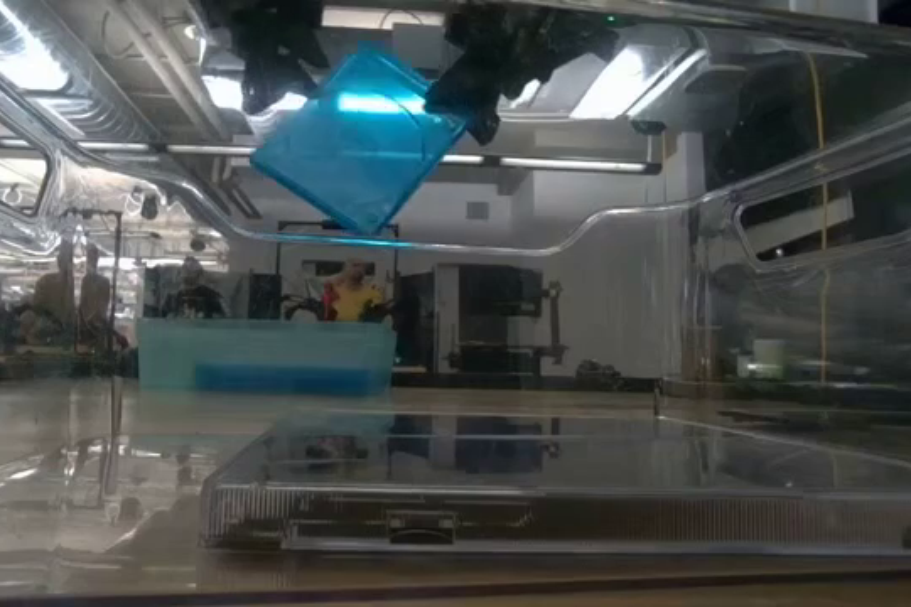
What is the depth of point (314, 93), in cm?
54.1
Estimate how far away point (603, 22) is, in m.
0.555
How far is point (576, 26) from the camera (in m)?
0.546
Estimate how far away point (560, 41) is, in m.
0.538
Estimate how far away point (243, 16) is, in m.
0.528
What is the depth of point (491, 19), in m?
0.541
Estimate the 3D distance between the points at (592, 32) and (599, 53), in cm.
2.6
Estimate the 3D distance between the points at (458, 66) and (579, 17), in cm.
14.1
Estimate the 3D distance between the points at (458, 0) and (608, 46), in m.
0.161
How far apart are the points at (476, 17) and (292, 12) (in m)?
0.180
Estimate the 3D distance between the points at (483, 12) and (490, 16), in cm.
0.7
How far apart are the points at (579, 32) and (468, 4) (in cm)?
11.5
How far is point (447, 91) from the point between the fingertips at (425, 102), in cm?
2.3
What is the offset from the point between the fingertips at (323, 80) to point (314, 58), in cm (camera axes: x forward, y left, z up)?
-2.0, 0.6, 1.2
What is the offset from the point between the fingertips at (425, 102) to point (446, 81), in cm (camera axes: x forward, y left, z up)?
-0.8, -1.9, 1.6
